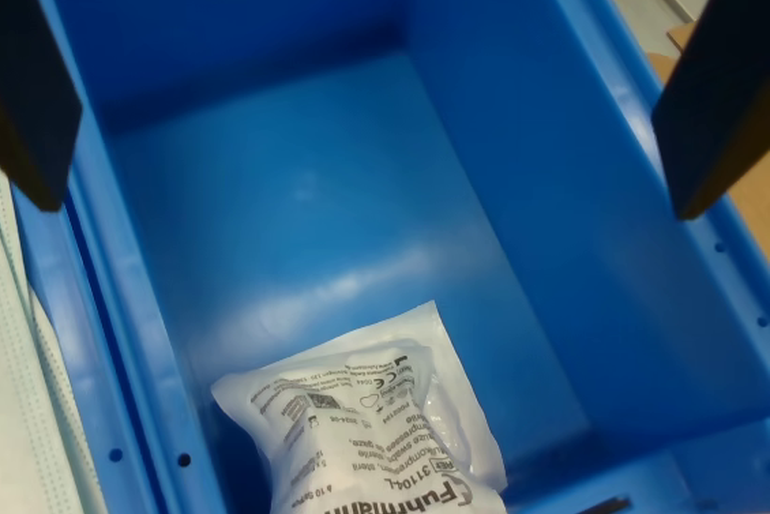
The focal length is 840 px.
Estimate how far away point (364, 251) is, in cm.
32.7
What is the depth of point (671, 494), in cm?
24.3
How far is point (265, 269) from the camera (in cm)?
32.2
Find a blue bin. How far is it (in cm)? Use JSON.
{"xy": [368, 98], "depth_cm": 35.8}
